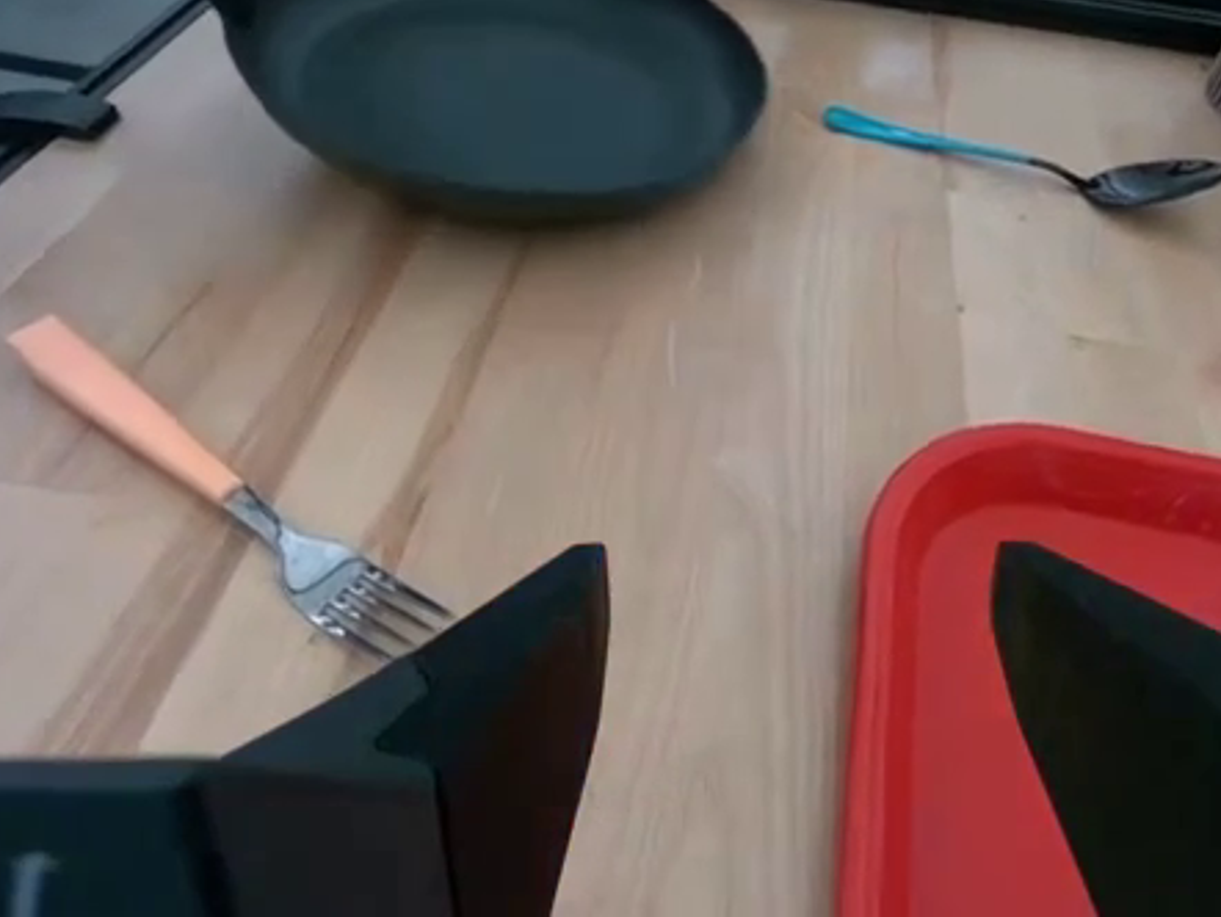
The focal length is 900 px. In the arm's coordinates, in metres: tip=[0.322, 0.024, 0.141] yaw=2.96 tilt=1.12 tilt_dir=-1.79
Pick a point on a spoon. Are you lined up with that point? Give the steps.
Spoon: at (1128, 186)
Spot straight below the gripper: (705, 913)
Offset right in the picture ≈ 0.197 m
Offset up in the picture ≈ 0.309 m
Picture right, in the arm's axes = (cos(yaw), sin(yaw)) = (cos(2.96), sin(2.96)) = (-0.984, 0.181)
Picture up, in the arm's axes = (-sin(yaw), cos(yaw)) = (-0.181, -0.984)
Move = offset right × picture right + offset up × picture up = 0.197 × (-0.984, 0.181) + 0.309 × (-0.181, -0.984) = (-0.250, -0.268) m
Target = tip + move = (0.322, 0.024) + (-0.250, -0.268) = (0.072, -0.244) m
Distance to move = √((-0.250)² + (-0.268)²) = 0.367 m
Lined up (within 0.02 m)? 0.367 ≥ 0.02, so no
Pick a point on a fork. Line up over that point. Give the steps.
Fork: at (354, 600)
Spot straight below the gripper: (705, 913)
Offset right in the picture ≈ -0.102 m
Offset up in the picture ≈ 0.079 m
Picture right, in the arm's axes = (cos(yaw), sin(yaw)) = (cos(2.96), sin(2.96)) = (-0.984, 0.181)
Picture up, in the arm's axes = (-sin(yaw), cos(yaw)) = (-0.181, -0.984)
Move = offset right × picture right + offset up × picture up = -0.102 × (-0.984, 0.181) + 0.079 × (-0.181, -0.984) = (0.086, -0.096) m
Target = tip + move = (0.322, 0.024) + (0.086, -0.096) = (0.408, -0.072) m
Distance to move = √(0.086² + (-0.096)²) = 0.129 m
Already lined up (within 0.02 m)? 0.129 ≥ 0.02, so no
